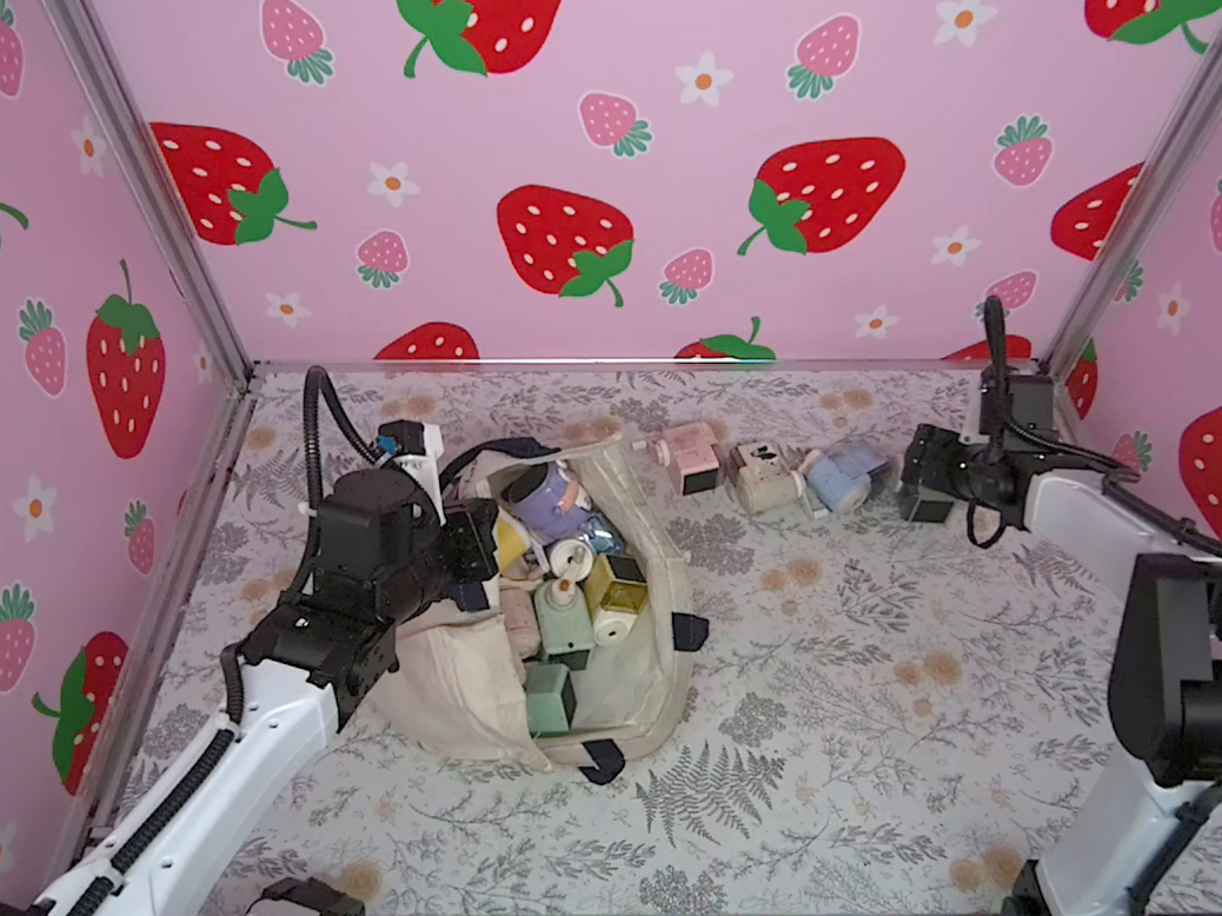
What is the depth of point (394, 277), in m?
1.158
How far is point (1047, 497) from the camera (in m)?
0.698
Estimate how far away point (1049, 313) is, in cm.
121.6
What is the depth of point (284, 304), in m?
1.190
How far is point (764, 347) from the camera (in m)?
1.255
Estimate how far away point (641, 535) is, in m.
0.872
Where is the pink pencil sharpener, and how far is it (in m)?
(692, 445), 1.076 m
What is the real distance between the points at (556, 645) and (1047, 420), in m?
0.519
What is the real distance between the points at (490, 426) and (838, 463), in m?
0.461
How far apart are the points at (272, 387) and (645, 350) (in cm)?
53.7
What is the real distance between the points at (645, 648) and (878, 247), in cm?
60.8
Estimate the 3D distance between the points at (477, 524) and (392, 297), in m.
0.575
